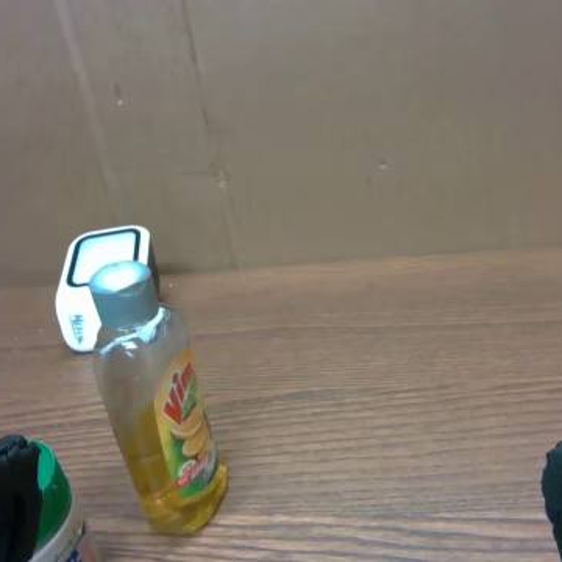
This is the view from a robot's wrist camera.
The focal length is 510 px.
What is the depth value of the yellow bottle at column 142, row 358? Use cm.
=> I'd say 25.9 cm.
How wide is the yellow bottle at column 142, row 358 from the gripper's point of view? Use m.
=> Looks like 0.049 m.
